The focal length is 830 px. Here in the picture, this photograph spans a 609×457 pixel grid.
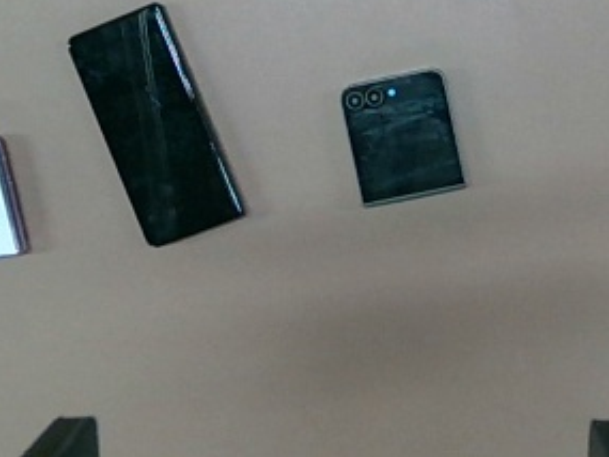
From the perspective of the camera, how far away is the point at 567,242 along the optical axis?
22.11 inches

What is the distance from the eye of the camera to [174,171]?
23.21 inches

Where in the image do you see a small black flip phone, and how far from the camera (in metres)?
(402, 139), 0.560 metres

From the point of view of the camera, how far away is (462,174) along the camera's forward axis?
561 millimetres

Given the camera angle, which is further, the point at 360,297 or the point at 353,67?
the point at 360,297

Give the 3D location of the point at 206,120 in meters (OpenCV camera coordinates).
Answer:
(-0.067, -0.075, 0.577)

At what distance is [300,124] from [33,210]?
0.203 metres

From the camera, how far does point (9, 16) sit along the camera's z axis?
58.3cm

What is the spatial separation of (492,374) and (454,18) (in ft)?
0.830

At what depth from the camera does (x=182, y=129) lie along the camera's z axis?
0.580 meters

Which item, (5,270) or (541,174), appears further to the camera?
(5,270)

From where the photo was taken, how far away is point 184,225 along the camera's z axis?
598 mm

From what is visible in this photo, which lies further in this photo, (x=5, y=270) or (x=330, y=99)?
(x=5, y=270)

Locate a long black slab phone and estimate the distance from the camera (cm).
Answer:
[157, 124], 58.3 cm

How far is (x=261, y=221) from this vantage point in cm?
59.2

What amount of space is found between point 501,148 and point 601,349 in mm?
160

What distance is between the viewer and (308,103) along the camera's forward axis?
1.856 ft

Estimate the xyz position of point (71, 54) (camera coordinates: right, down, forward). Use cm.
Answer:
(-16.0, -12.1, 58.2)

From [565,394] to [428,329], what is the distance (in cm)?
10.8
